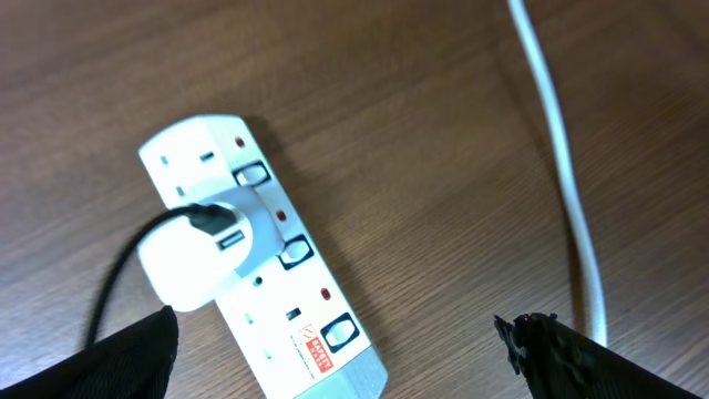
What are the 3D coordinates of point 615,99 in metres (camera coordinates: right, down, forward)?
(0.202, -0.076, 0.272)

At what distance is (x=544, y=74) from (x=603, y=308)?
17.0cm

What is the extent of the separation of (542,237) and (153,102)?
0.289 m

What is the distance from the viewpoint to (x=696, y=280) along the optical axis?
251 mm

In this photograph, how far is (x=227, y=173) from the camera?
8.65 inches

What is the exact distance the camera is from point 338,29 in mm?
270

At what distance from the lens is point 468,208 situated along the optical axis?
0.250 meters

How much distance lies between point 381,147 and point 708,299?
251mm

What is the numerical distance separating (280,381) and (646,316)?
9.72 inches

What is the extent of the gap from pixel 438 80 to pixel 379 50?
0.049 meters

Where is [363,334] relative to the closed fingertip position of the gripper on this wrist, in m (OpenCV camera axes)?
(0.008, 0.046, 0.120)

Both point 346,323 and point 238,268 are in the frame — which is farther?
point 346,323

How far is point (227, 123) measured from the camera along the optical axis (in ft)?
0.756

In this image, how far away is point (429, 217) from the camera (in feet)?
0.812

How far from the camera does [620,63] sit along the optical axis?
27.9 centimetres

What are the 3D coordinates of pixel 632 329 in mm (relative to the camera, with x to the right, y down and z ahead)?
(191, 89, 241)

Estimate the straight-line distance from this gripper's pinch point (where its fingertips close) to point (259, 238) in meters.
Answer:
0.102

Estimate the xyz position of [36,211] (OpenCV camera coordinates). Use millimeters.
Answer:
(-207, 8, 233)

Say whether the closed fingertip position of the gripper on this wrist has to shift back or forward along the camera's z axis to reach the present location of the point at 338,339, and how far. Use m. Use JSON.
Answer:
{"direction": "forward", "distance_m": 0.114}

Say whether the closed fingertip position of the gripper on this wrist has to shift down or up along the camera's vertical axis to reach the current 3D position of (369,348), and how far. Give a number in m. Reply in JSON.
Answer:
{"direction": "down", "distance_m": 0.055}

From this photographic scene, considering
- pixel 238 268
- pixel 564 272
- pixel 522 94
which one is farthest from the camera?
pixel 522 94

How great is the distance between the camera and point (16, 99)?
0.246 metres

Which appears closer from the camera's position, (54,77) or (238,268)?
(238,268)

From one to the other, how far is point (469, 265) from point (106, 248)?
0.239m

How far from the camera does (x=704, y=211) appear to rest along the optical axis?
0.261 m

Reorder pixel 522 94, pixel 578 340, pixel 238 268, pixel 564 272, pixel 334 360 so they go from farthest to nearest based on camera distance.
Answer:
pixel 522 94 → pixel 564 272 → pixel 334 360 → pixel 238 268 → pixel 578 340

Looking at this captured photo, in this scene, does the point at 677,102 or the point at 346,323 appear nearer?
the point at 346,323
